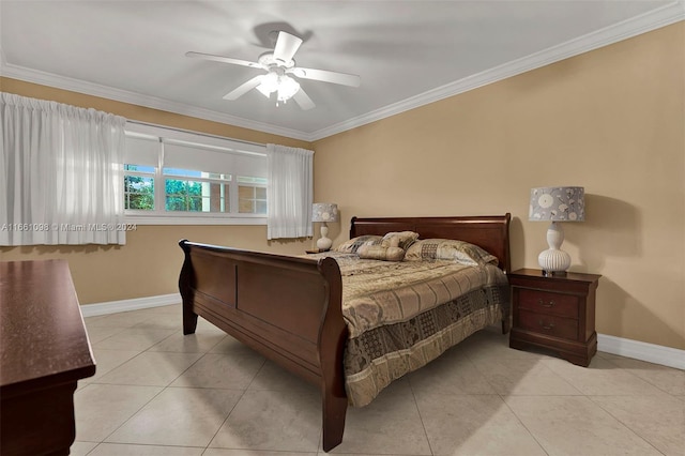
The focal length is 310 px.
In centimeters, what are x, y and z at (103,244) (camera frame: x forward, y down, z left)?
(357, 19, 272)

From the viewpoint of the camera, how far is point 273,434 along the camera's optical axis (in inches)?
63.5

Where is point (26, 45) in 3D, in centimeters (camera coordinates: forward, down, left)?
(274, -159, 276)

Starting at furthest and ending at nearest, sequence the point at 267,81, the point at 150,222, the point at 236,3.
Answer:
the point at 150,222, the point at 267,81, the point at 236,3

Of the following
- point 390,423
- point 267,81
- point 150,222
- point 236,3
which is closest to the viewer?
point 390,423

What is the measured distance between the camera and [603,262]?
2631 millimetres

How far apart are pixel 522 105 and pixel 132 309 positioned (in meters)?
4.84

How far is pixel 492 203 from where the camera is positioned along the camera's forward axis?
3.26m

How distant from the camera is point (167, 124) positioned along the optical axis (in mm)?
4016

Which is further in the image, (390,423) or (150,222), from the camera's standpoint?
(150,222)

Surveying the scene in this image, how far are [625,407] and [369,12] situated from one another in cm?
306

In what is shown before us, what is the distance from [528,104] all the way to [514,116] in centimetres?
15

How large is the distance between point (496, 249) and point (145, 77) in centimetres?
406

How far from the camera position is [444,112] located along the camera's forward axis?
365 centimetres

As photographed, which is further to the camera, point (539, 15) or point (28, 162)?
point (28, 162)

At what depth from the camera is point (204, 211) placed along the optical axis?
4438mm

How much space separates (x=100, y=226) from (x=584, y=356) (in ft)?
15.6

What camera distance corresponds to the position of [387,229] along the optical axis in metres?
4.12

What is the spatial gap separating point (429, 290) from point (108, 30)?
3.22 meters

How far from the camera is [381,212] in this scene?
437cm

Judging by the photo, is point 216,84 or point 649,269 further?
point 216,84

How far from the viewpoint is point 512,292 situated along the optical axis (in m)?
2.75

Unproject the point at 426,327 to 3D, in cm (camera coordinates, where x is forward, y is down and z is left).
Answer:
(201, 63, -54)
